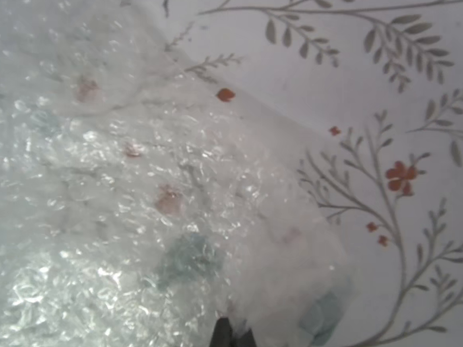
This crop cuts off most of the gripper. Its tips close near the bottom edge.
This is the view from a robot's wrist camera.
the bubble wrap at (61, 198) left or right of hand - Left
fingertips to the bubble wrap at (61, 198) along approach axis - 3.3 cm
